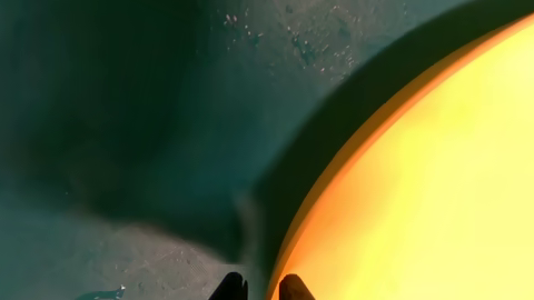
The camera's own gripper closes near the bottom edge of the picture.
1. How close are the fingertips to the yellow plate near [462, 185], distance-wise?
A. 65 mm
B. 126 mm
A
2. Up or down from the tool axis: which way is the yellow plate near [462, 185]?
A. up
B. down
A
